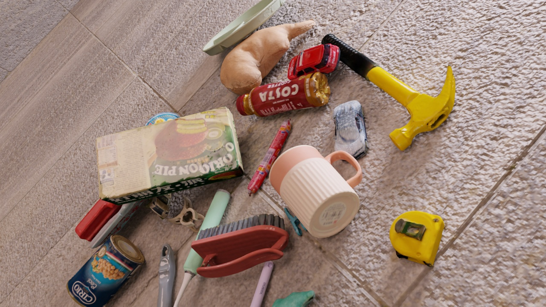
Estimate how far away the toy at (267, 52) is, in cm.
79.9
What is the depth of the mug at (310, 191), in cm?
53.3
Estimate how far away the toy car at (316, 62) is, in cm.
69.2
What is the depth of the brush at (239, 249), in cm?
55.7
